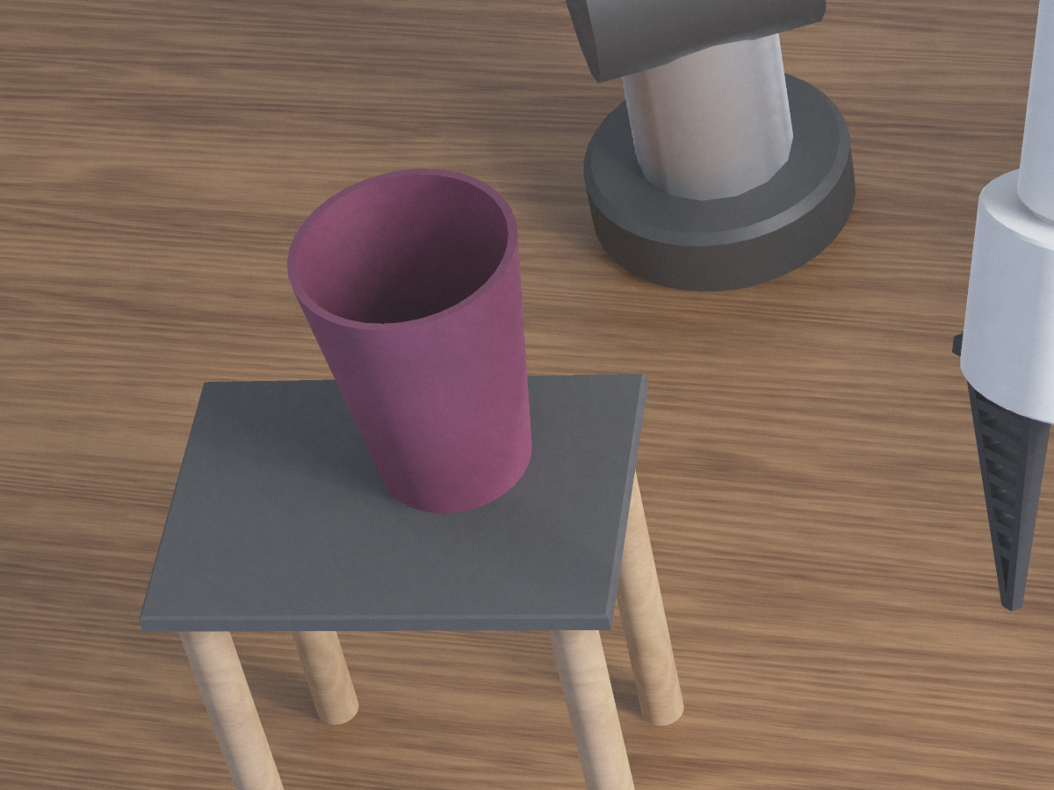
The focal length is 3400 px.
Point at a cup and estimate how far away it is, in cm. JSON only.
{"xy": [435, 369], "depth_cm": 110.7}
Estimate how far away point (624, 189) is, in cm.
148.1
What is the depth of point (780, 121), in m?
1.460
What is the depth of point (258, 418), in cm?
121.7
